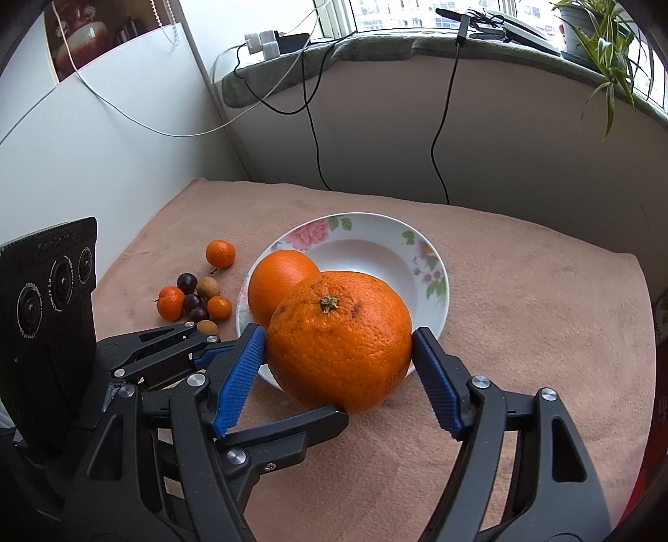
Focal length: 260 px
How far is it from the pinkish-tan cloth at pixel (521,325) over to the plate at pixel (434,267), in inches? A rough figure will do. 4 inches
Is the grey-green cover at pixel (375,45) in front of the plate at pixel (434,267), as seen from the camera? no
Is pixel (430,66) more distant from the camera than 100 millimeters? yes
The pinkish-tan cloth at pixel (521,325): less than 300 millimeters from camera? yes
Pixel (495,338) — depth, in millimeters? 175 millimeters
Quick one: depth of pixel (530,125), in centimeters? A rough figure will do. 25 centimeters
